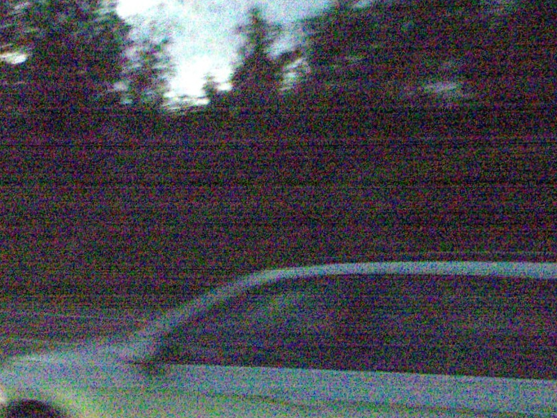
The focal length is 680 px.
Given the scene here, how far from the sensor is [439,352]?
4243 mm

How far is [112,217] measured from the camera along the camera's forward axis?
2658cm

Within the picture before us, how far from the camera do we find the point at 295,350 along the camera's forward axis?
3.51 meters

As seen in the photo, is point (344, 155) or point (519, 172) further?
point (344, 155)

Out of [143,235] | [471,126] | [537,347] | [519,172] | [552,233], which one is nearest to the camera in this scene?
[537,347]

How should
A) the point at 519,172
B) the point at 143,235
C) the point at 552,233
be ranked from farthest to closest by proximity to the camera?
1. the point at 143,235
2. the point at 519,172
3. the point at 552,233

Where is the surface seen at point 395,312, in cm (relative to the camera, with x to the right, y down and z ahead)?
(48, 42, 294)

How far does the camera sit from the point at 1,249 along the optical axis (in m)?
26.9

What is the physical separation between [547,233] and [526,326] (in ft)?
58.3

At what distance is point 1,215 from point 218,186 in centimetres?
1043

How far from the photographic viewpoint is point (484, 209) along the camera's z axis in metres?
20.3

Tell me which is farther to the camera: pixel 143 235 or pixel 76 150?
pixel 76 150

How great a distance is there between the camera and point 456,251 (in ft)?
63.2

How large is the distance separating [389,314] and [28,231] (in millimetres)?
26826

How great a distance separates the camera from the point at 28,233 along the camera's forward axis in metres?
27.4

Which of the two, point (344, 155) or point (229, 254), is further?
point (344, 155)

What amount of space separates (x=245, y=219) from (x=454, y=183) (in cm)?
678

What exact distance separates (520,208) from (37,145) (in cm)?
3029

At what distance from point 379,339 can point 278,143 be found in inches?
1287

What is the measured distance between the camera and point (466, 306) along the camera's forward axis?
2.90 metres

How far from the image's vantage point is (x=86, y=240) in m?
25.8

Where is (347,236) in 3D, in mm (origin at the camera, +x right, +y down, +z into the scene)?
(2044, 829, 21773)

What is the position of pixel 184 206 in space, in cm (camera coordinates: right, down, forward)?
(-365, -8, 2627)
